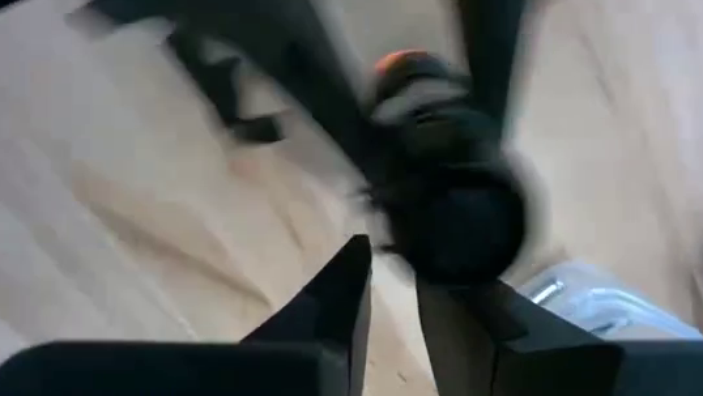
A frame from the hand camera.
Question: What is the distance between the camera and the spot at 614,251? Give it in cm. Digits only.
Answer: 19.3

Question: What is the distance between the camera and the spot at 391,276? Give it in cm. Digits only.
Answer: 21.1

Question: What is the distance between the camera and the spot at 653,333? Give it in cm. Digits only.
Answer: 20.7

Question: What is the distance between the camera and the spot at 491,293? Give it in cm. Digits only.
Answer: 7.4

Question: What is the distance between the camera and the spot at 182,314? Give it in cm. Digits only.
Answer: 23.2

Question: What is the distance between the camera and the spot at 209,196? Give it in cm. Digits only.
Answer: 20.8

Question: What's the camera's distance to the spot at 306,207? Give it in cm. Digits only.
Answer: 20.4

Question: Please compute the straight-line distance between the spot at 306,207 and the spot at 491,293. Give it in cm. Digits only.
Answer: 13.8

